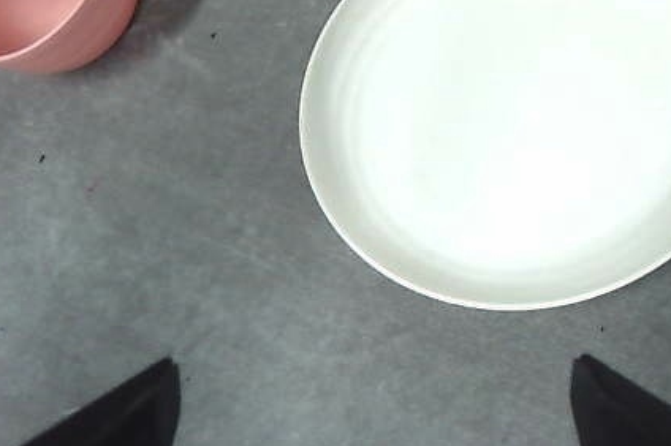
**Question:** Camera-to-plate seen at (x=535, y=102) range?
**Answer:** 338 mm

**Question:** Quick one: lateral offset from the jaws to the plate seen at (x=535, y=102)?
**Answer:** 76 mm right

